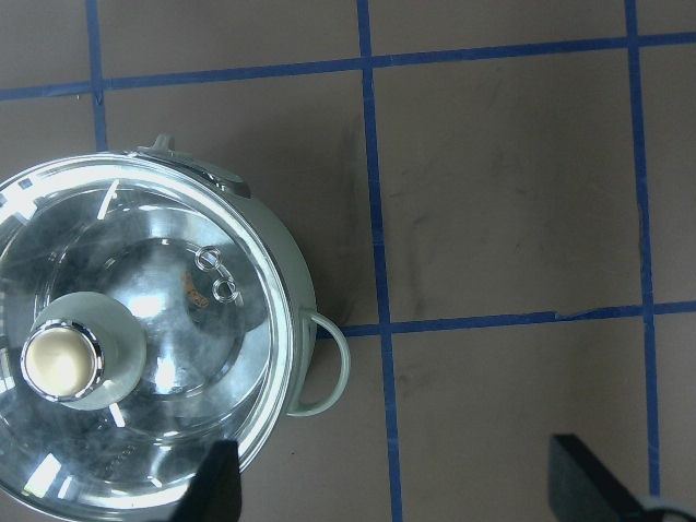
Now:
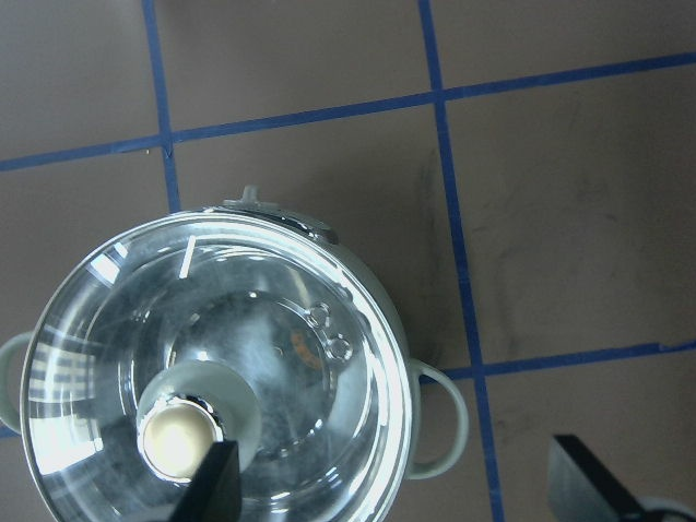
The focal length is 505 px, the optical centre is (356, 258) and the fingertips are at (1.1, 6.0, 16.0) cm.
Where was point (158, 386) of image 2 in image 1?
[49, 311]
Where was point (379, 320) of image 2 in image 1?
[271, 271]
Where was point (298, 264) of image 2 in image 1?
[202, 212]
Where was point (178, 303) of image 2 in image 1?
[94, 245]
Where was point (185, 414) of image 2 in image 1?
[68, 339]
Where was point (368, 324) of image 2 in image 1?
[263, 275]
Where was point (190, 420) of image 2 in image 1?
[73, 346]
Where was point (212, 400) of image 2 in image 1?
[96, 329]
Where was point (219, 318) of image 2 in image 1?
[133, 263]
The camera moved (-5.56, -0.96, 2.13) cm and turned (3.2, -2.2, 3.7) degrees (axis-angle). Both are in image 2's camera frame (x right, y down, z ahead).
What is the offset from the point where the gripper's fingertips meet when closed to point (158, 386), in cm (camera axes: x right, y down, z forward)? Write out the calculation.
Match in image 1: (49, 311)
Lens distortion: small
Corrected for the turn = (49, 311) rotated by (-3.2, 2.2, -3.7) degrees = (77, 357)
Parallax in x = 77 - 158 = -81 px
Pixels from centre = 77 - 356 = -279 px
Depth = (focal length × move right - pixels from centre × move ahead) / parallax = (505 × (-5.56) - (-279) × 2.13) / (-81) = (-2807.8 - (-594.27)) / (-81) = -2213.53 / (-81) = 27.3 cm
Right of the camera = (x - centre x) × depth / focal length = (158 - 356) × 27.3 / 505 = -10.7 cm
Down from the camera = (y - centre y) × depth / focal length = (386 - 258) × 27.3 / 505 = 6.9 cm
Offset = (right, down, depth) - fingertips = (-10.7, 6.9, 27.3) - (1.1, 6.0, 16.0) = (-11.8, 0.9, 11.3) cm
If I closed now, would that point be between the fingertips? no
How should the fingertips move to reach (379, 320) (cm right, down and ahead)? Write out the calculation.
Match in image 1: (271, 271)
Lens distortion: small
Corrected for the turn = (271, 271) rotated by (-3.2, 2.2, -3.7) degrees = (292, 304)
Parallax in x = 292 - 379 = -87 px
Pixels from centre = 292 - 356 = -64 px
Depth = (focal length × move right - pixels from centre × move ahead) / parallax = (505 × (-5.56) - (-64) × 2.13) / (-87) = (-2807.8 - (-136.32)) / (-87) = -2671.48 / (-87) = 30.7 cm
Right of the camera = (x - centre x) × depth / focal length = (379 - 356) × 30.7 / 505 = 1.4 cm
Down from the camera = (y - centre y) × depth / focal length = (320 - 258) × 30.7 / 505 = 3.8 cm
Offset = (right, down, depth) - fingertips = (1.4, 3.8, 30.7) - (1.1, 6.0, 16.0) = (0.3, -2.2, 14.7) cm
If I closed now, would that point be between the fingertips? no
